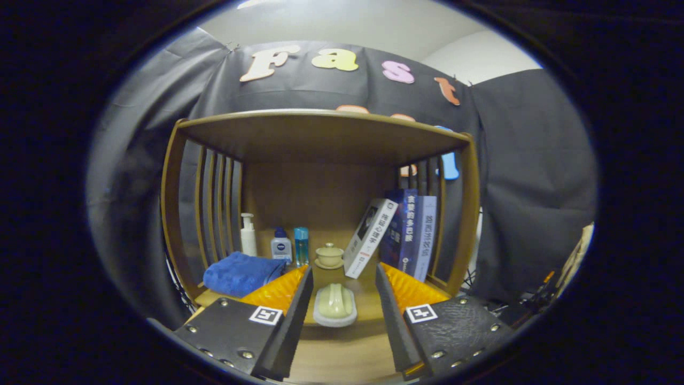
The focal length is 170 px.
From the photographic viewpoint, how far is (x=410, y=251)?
383 millimetres

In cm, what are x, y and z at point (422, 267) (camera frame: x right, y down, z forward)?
(18.2, 18.3, 35.8)

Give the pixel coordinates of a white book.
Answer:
[370, 238]

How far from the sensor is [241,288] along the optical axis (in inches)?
9.77

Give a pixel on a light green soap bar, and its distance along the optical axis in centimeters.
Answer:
[335, 300], 24.2 centimeters

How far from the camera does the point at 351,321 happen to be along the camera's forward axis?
218 mm

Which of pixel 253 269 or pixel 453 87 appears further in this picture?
pixel 453 87

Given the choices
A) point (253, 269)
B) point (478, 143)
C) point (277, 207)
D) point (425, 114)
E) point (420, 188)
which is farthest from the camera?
point (478, 143)

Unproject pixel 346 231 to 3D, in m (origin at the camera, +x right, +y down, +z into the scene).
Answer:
(0.002, 0.120, 0.573)

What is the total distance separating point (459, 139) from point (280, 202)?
53.1 cm

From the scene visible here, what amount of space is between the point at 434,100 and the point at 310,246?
1039 mm

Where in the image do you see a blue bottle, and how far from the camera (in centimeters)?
[302,245], 46.5 centimeters

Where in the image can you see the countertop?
[342,347]

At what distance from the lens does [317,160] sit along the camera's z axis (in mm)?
519

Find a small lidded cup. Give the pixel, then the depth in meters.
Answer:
(329, 253), 0.461 meters

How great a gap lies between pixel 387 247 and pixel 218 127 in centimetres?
52.1

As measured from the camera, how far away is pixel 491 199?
2.618 ft

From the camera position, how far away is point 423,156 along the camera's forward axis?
1.408 feet

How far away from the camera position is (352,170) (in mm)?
577

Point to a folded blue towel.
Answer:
(240, 272)

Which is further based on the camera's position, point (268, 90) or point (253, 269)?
point (268, 90)

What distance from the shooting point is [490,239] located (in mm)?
793

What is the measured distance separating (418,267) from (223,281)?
0.431 metres
